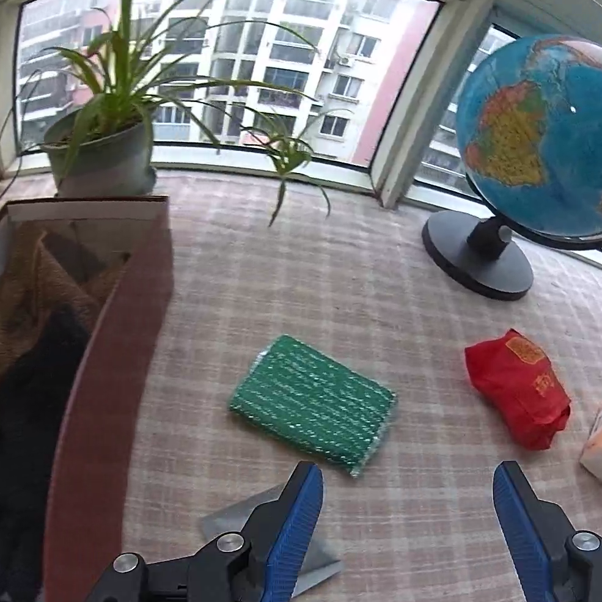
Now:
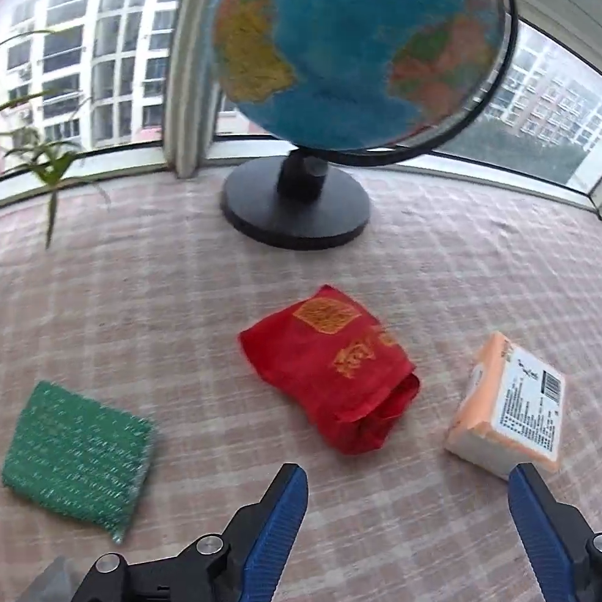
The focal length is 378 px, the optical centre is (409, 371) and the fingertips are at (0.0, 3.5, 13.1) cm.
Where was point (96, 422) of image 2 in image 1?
[347, 381]
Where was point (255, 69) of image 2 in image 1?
[516, 163]
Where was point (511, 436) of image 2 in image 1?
out of view
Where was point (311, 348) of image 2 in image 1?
[515, 370]
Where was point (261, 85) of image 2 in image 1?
[516, 175]
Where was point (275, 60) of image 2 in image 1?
[535, 163]
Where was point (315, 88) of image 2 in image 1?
[554, 191]
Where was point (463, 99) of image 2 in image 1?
out of view
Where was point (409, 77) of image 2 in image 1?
out of view
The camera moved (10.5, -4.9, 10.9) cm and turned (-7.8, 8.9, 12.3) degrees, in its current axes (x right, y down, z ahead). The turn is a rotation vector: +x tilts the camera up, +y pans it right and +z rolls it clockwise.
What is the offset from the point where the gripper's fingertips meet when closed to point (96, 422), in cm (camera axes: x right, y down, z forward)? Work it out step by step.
Same point in image 1: (347, 381)
Lens distortion: too large to triangulate
Depth by eye ~ 17.8 cm
Right of the camera ~ -20.0 cm
Down from the camera ~ 3.2 cm
From the fingertips = (right, down, depth) - fingertips = (-20.0, 3.2, 17.8) - (0.0, 3.5, 13.1) = (-20.0, -0.3, 4.7) cm
Would closing now pinch that exact spot? no
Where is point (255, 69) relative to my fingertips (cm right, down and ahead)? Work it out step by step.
Same point in image 1: (516, 163)
Lens distortion: too large to triangulate
Depth by eye ~ 16.9 cm
Right of the camera ~ -9.9 cm
Down from the camera ~ -19.4 cm
From the fingertips = (right, down, depth) - fingertips = (-9.9, -19.4, 16.9) - (0.0, 3.5, 13.1) = (-9.9, -22.9, 3.8) cm
Would closing now pinch that exact spot? no
